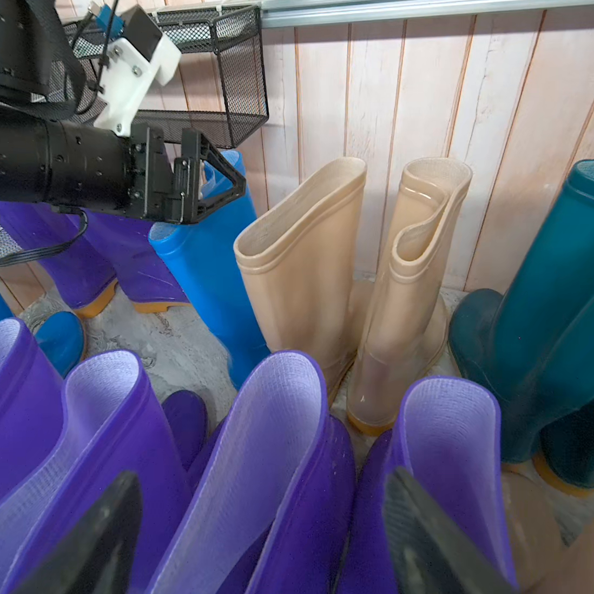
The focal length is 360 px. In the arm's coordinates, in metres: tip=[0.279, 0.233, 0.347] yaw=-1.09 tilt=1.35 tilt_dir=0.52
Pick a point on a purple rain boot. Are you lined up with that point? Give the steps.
Purple rain boot: pixel (442, 440)
Going straight down, the gripper lands at: (293, 573)
Gap right in the picture ≈ 0.072 m
Gap up in the picture ≈ 0.048 m
Picture right, in the arm's axes = (cos(yaw), sin(yaw)) = (cos(-1.09), sin(-1.09)) = (0.462, -0.887)
Picture up, in the arm's axes = (-sin(yaw), cos(yaw)) = (0.887, 0.462)
Move = gap right × picture right + gap up × picture up = 0.072 × (0.462, -0.887) + 0.048 × (0.887, 0.462) = (0.076, -0.042) m
Goal = tip + move = (0.279, 0.233) + (0.076, -0.042) = (0.355, 0.191) m
Length of the move = √(0.076² + (-0.042)²) = 0.087 m
Lined up (within 0.02 m)? 0.087 ≥ 0.02, so no
